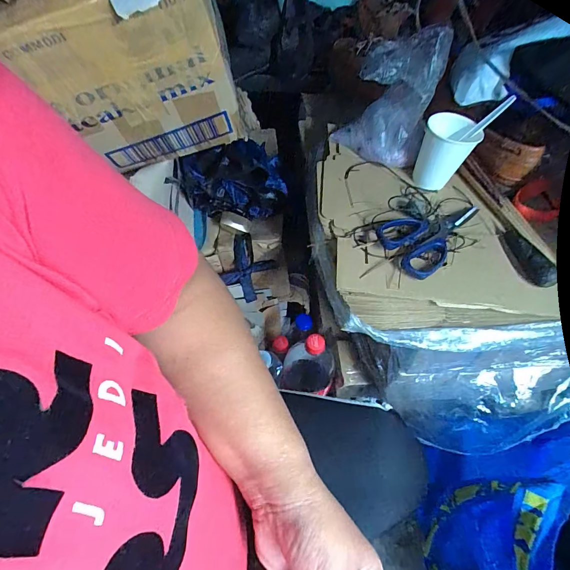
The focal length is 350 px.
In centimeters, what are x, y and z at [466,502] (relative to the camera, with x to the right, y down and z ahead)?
(23.5, 28.1, 45.8)

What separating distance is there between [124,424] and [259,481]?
138 mm

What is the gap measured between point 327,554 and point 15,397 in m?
0.20

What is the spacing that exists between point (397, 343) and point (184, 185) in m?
0.41

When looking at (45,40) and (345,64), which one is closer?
(45,40)

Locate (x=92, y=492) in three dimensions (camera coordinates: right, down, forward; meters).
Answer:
(-0.074, 0.079, 0.136)

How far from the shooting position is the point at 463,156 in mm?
484

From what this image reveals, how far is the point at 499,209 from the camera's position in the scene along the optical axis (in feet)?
1.63

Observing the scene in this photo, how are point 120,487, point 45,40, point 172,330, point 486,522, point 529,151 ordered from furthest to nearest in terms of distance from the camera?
point 529,151
point 486,522
point 45,40
point 172,330
point 120,487

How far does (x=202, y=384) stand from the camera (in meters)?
0.27

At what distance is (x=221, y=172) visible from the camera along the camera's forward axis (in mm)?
555

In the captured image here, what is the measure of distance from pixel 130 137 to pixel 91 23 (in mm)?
127

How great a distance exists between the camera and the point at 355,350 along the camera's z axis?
0.65 m

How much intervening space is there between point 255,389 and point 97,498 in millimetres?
142

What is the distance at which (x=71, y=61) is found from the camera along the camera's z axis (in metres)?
0.34

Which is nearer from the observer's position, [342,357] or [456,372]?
[456,372]

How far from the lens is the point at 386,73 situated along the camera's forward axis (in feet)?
1.58

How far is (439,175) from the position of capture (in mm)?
513

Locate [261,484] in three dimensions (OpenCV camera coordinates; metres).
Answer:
(-0.017, 0.143, 0.253)

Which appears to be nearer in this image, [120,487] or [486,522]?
[120,487]

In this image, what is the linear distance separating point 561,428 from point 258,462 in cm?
49.4

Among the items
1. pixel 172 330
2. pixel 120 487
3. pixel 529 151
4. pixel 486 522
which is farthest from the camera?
pixel 529 151

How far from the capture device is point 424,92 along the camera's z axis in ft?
1.53
